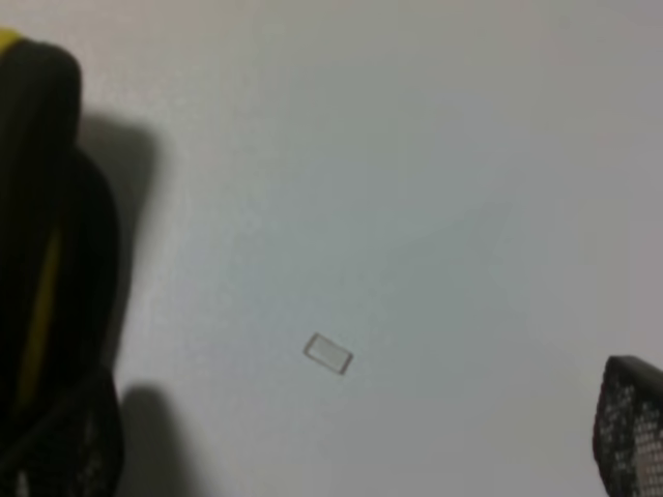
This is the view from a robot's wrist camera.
From the camera, how far is pixel (x=258, y=145)?
(a) 8.5 cm
(b) 14.4 cm
(c) 41.4 cm
(d) 24.4 cm
Answer: b
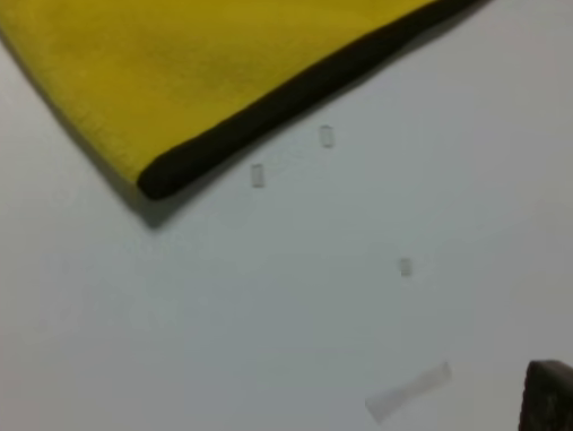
From the camera, how far is pixel (x=506, y=139)?
(a) 19.6 cm
(b) 41.3 cm
(c) 60.0 cm
(d) 28.5 cm
Answer: d
